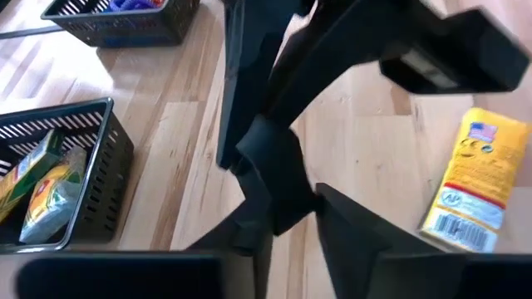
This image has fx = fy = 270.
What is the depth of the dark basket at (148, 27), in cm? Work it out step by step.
True span: about 14.4 cm
Edge pixels: (56, 23), (190, 23)
Span in the image = 190 - 56 = 134 px
Depth = focal length * true span / span in the image = 270 * 14.4 / 134 = 29.0 cm
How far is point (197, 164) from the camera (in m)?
0.23
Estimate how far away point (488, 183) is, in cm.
15.8
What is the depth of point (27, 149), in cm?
25.1
